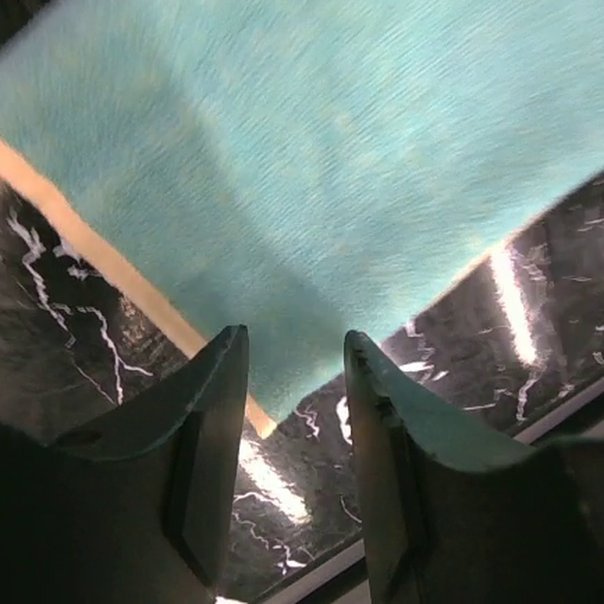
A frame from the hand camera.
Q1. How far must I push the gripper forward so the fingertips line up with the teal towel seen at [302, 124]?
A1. 4.3 centimeters

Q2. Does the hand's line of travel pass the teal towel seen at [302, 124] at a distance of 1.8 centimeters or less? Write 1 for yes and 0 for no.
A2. 0

